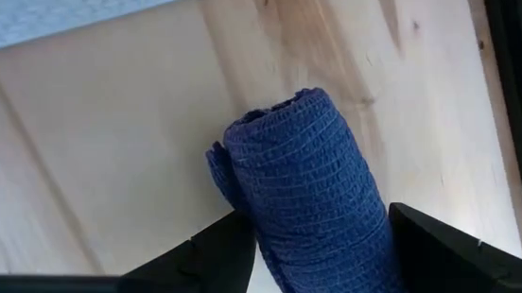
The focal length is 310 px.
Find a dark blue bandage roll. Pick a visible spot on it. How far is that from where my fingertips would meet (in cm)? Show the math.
Where the fingertips would meet: pixel (324, 215), depth ~ 10.9 cm
Dark blue bandage roll: pixel (304, 198), depth ~ 8.3 cm
Ahead = object depth - fingertip depth = 8.3 - 10.9 = -2.6 cm
Right of the fingertips ~ -0.8 cm
Down from the fingertips ~ -0.9 cm
Total distance = sqrt(ahead**2 + right**2 + down**2) = sqrt((-2.6)**2 + (-0.8)**2 + (-0.9)**2) = 2.9 cm
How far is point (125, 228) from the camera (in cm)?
9.5
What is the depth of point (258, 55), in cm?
10.0
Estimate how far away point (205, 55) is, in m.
0.10
